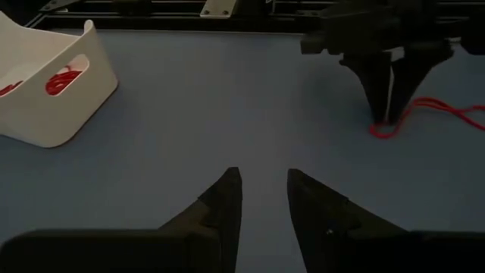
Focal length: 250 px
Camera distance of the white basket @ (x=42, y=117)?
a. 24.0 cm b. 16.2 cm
a
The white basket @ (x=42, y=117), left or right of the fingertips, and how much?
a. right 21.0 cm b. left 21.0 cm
b
